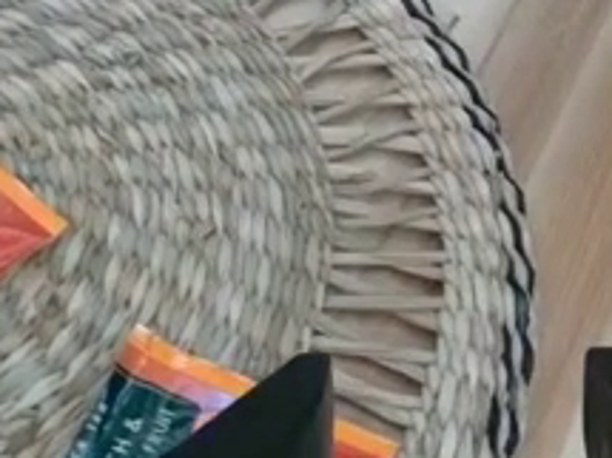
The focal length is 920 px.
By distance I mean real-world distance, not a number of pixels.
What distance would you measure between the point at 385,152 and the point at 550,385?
0.292 feet

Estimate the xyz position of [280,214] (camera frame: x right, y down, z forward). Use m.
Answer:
(-0.007, -0.004, 0.274)

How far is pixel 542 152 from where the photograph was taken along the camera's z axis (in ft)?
1.039

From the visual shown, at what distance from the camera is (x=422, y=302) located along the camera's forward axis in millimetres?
269

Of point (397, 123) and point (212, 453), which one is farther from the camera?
point (397, 123)

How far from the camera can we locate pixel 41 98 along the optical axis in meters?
0.272

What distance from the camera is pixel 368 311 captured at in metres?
0.266

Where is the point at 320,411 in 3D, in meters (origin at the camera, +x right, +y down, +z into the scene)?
(0.002, 0.018, 0.092)

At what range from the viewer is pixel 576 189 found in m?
0.312

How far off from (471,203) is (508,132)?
1.61 inches

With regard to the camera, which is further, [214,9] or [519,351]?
[214,9]

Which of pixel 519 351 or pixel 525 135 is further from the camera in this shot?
pixel 525 135

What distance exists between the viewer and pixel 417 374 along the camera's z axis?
0.258 m

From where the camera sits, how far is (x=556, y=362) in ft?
0.906

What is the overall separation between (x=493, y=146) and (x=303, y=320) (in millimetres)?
96

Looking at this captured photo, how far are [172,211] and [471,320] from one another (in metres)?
0.092

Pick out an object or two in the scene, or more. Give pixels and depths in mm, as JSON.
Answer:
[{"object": "woven mat", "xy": [180, 89], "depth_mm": 286}]

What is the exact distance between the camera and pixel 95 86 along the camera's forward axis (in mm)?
279
